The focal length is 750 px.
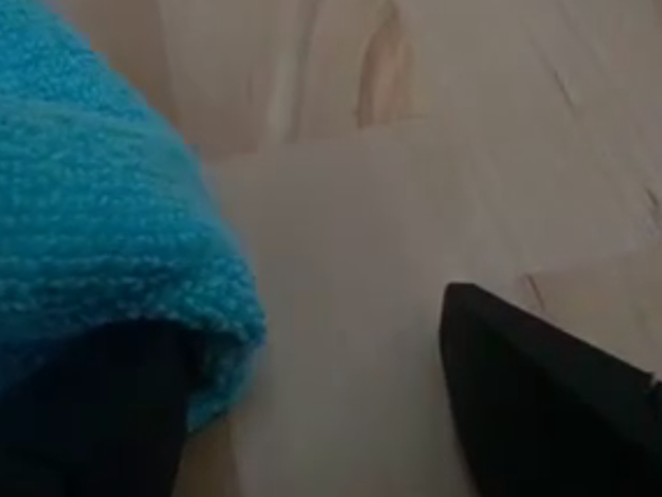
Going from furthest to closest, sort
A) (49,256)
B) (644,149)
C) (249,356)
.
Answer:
(644,149)
(249,356)
(49,256)

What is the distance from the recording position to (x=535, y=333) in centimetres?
9.0

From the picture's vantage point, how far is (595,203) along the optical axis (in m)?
0.128

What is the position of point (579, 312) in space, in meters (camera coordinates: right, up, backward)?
(0.038, -0.010, -0.120)

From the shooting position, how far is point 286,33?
0.485 feet

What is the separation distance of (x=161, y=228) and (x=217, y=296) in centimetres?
1.2

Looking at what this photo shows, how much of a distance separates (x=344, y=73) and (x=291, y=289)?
0.046 meters

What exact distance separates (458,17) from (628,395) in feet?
0.310

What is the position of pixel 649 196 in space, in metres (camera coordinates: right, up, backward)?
(0.052, 0.009, -0.129)

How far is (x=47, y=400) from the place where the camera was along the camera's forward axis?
0.069 m

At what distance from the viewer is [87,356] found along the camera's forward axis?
79 mm

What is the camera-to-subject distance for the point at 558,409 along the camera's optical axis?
78 millimetres

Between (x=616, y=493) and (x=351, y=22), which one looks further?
(x=351, y=22)

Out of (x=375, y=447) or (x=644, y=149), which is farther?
(x=644, y=149)

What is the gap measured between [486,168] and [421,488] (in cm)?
5.5

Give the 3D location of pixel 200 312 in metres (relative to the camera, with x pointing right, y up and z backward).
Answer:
(-0.017, -0.008, -0.096)

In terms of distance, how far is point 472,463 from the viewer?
10.0 cm

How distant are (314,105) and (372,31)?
0.021m

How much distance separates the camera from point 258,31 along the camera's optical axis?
0.148 m

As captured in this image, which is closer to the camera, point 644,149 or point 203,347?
point 203,347

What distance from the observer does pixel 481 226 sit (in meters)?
0.127

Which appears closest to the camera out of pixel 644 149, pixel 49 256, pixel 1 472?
pixel 1 472
